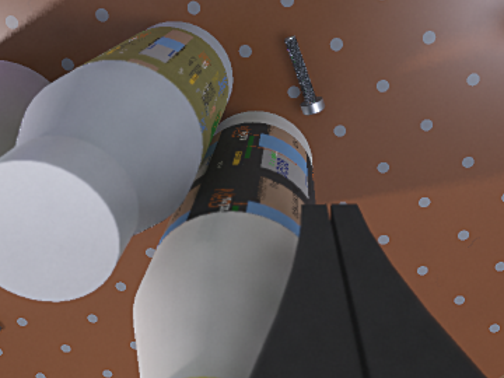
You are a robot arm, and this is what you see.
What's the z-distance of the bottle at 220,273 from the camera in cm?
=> About 11.4 cm.
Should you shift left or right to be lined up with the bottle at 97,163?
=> Left.
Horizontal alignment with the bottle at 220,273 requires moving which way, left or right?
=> Left.
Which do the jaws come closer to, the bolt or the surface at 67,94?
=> The surface at 67,94.
